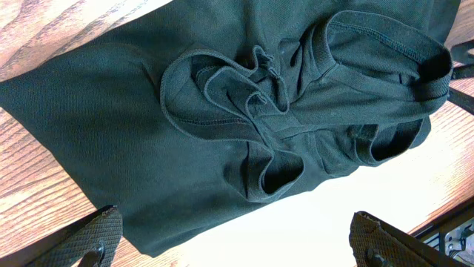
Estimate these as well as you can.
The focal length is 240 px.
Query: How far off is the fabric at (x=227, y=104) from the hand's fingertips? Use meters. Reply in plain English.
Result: 0.130 m.
